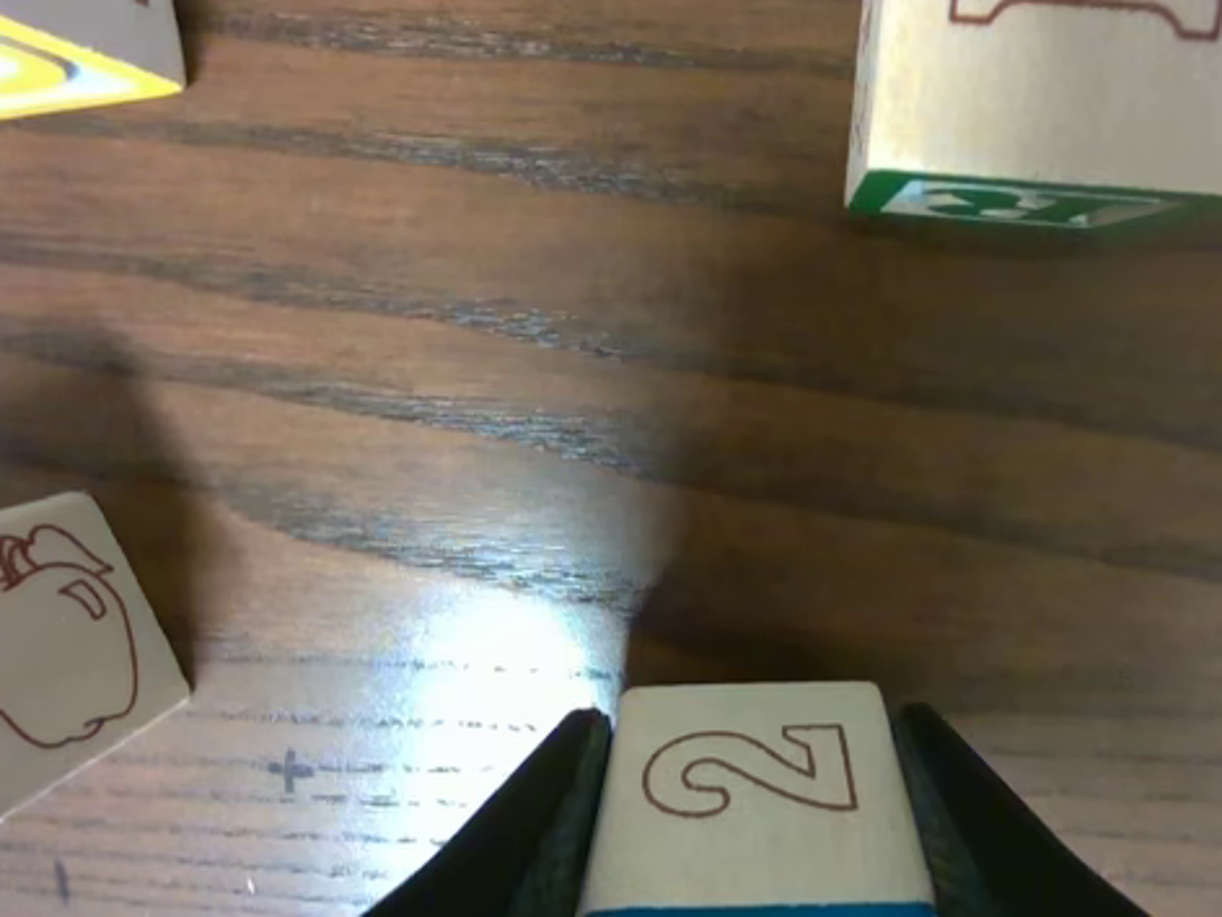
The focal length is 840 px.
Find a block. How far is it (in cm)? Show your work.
Location: (754, 817)
Opposite edges: (601, 808), (910, 808)
Size in the image = 910 - 601 = 309 px
Physical size ~ 2.8 cm
Distance = focal length * physical size / size in the image = 840 * 2.8 / 309 = 7.6 cm
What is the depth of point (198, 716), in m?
0.108
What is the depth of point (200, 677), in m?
0.107
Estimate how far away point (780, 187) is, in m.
0.093
